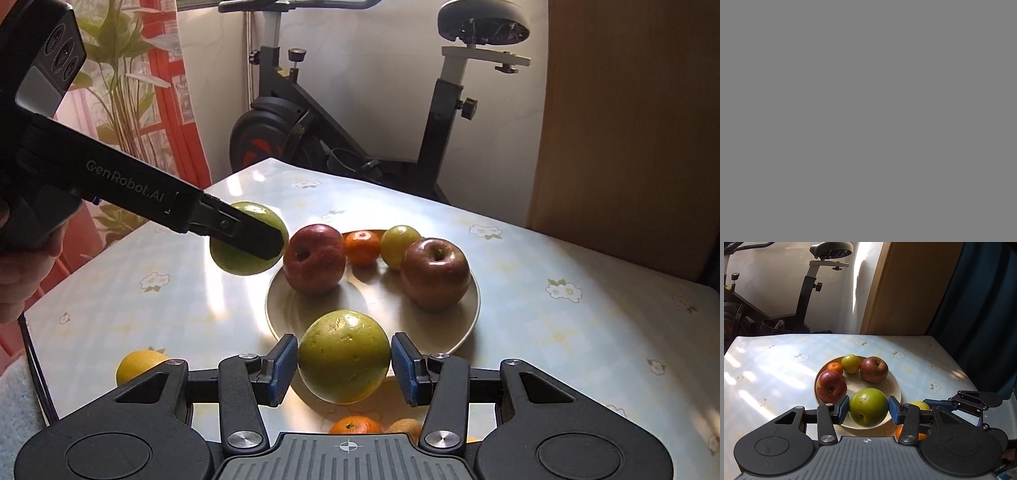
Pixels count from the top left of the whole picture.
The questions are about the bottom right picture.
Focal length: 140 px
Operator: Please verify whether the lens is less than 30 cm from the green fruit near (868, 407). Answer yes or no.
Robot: yes
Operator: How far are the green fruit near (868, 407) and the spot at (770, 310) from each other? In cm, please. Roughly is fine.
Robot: 107 cm
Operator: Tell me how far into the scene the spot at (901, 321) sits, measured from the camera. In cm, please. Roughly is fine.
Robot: 53 cm
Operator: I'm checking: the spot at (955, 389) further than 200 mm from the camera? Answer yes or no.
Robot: yes
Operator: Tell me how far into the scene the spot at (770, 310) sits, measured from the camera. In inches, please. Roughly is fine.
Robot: 30 in
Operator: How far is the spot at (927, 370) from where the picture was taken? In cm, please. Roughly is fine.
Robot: 42 cm
